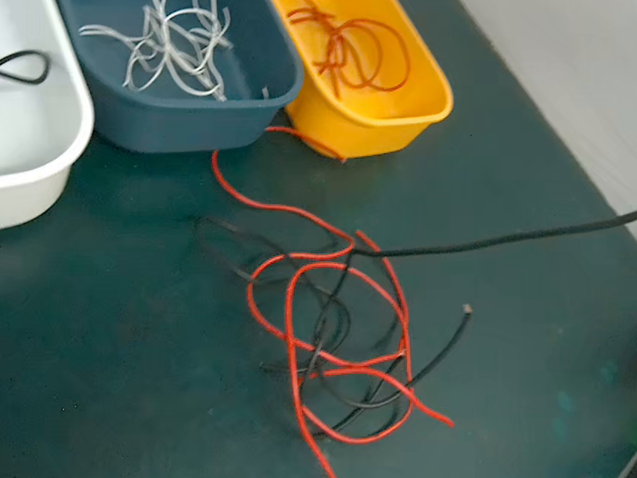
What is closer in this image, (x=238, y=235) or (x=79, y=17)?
(x=238, y=235)

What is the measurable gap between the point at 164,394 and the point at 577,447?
34.9 centimetres

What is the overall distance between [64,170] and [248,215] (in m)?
0.145

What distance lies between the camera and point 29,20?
328 millimetres

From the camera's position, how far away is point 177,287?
33.2 centimetres

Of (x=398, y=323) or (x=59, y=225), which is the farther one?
(x=398, y=323)

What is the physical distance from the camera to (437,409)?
1.253 feet

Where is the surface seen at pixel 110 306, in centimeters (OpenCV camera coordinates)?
(-12.7, 3.8, 30.6)

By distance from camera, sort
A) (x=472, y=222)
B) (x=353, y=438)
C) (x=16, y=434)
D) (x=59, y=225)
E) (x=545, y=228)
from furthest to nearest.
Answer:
(x=545, y=228) > (x=472, y=222) > (x=353, y=438) > (x=59, y=225) > (x=16, y=434)

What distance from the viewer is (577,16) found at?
699 mm

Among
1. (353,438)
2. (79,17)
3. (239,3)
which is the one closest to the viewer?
(353,438)

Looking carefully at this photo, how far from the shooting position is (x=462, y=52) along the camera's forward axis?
2.230 ft

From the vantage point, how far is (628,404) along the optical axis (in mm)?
488

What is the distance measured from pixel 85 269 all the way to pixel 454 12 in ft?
2.081

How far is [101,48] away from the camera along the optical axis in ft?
1.289

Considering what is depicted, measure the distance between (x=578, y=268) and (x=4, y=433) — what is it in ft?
1.796

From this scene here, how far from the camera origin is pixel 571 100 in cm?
73.1

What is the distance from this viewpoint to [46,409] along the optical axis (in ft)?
0.872

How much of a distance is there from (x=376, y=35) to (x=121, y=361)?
409 millimetres

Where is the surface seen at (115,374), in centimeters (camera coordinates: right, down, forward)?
(-11.7, 7.2, 28.9)

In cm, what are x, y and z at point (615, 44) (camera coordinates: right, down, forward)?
(40.3, -24.8, 67.2)

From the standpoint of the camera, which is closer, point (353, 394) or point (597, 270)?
point (353, 394)

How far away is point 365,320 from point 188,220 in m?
0.151
